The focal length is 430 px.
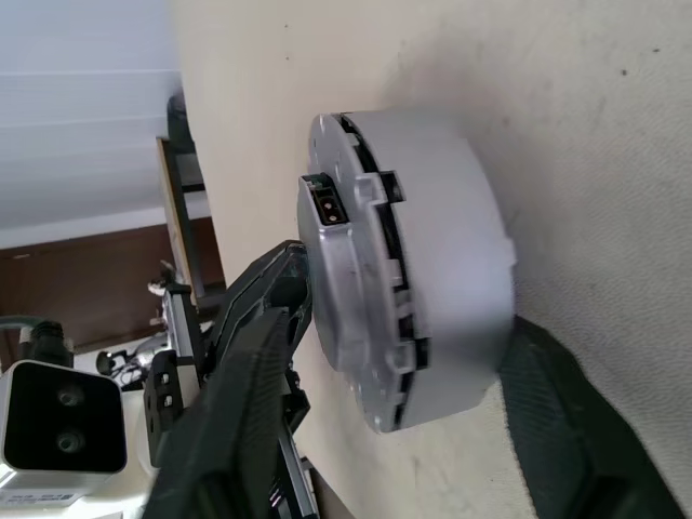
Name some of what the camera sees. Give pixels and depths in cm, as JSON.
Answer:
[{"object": "motor housing", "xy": [449, 205], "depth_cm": 8.9}]

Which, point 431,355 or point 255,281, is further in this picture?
point 255,281

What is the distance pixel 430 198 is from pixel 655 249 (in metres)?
0.047

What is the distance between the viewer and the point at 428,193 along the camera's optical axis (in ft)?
0.293

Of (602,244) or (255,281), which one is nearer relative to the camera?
(602,244)

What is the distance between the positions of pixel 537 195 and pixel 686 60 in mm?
39

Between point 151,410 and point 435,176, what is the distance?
13.6 cm

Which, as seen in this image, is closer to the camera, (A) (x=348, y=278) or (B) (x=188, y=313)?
(A) (x=348, y=278)

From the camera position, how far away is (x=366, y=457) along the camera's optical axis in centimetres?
25.5

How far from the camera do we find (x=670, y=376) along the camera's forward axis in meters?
0.086

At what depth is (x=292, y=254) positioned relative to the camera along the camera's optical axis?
0.134m

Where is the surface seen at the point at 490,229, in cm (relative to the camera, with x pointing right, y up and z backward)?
(3.2, 0.5, -9.0)

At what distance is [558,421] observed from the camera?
69mm

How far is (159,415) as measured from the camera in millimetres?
151

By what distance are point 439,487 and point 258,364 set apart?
0.147 meters

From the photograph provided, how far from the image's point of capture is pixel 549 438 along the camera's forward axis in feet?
0.235

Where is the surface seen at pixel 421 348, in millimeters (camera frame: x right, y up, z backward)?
(16, -19, -84)

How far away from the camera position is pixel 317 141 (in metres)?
0.119
